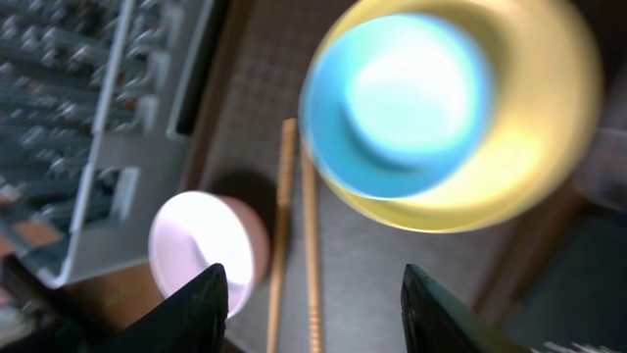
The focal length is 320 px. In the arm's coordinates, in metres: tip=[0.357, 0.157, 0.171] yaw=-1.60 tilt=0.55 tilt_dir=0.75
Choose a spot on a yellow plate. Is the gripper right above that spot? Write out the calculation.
Yellow plate: pixel (530, 32)
Spot straight below the gripper: (397, 211)
Error right in the picture: about 0.084 m
Error up in the picture: about 0.126 m
Picture right, in the arm's axes = (cos(yaw), sin(yaw)) = (cos(-1.60), sin(-1.60)) = (-0.029, -1.000)
Picture up, in the arm's axes = (-sin(yaw), cos(yaw)) = (1.000, -0.029)
Move = error right * picture right + error up * picture up = 0.084 * (-0.029, -1.000) + 0.126 * (1.000, -0.029) = (0.124, -0.088) m
New position = tip + move = (0.357, 0.157) + (0.124, -0.088) = (0.481, 0.069) m
Distance to move = sqrt(0.124^2 + (-0.088)^2) = 0.152 m
Lined up (within 0.02 m)? 0.152 >= 0.02, so no
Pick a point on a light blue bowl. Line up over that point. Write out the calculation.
Light blue bowl: pixel (397, 94)
Spot straight below the gripper: (397, 211)
Error right in the picture: about -0.003 m
Error up in the picture: about 0.093 m
Picture right, in the arm's axes = (cos(yaw), sin(yaw)) = (cos(-1.60), sin(-1.60)) = (-0.029, -1.000)
Picture up, in the arm's axes = (-sin(yaw), cos(yaw)) = (1.000, -0.029)
Move = error right * picture right + error up * picture up = -0.003 * (-0.029, -1.000) + 0.093 * (1.000, -0.029) = (0.093, 0.000) m
New position = tip + move = (0.357, 0.157) + (0.093, 0.000) = (0.450, 0.157) m
Distance to move = sqrt(0.093^2 + 0.000^2) = 0.093 m
Lined up before the move (within 0.02 m)? 0.093 >= 0.02, so no
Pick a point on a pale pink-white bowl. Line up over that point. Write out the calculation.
Pale pink-white bowl: pixel (208, 230)
Spot straight below the gripper: (397, 211)
Error right in the picture: about -0.194 m
Error up in the picture: about -0.034 m
Picture right, in the arm's axes = (cos(yaw), sin(yaw)) = (cos(-1.60), sin(-1.60)) = (-0.029, -1.000)
Picture up, in the arm's axes = (-sin(yaw), cos(yaw)) = (1.000, -0.029)
Move = error right * picture right + error up * picture up = -0.194 * (-0.029, -1.000) + (-0.034) * (1.000, -0.029) = (-0.028, 0.195) m
New position = tip + move = (0.357, 0.157) + (-0.028, 0.195) = (0.329, 0.352) m
Distance to move = sqrt((-0.028)^2 + 0.195^2) = 0.197 m
Lined up before the move (within 0.02 m)? 0.197 >= 0.02, so no
